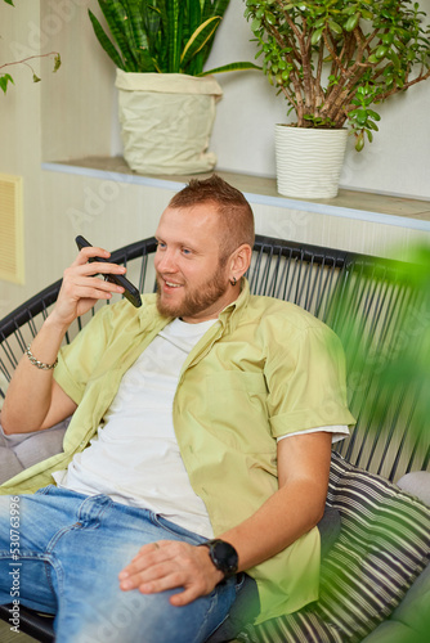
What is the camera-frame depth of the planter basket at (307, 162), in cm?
210.2
